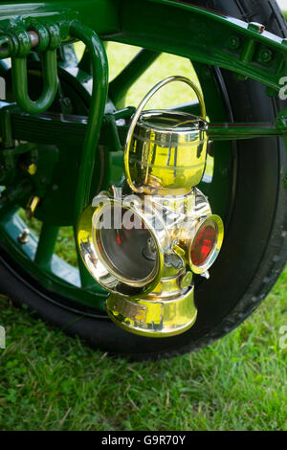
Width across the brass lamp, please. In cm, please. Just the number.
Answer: 16.2
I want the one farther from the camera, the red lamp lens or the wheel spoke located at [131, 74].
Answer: wheel spoke
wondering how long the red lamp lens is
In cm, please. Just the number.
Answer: 5.3
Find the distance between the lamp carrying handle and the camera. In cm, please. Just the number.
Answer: 90.2
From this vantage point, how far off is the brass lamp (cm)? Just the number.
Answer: 89.8
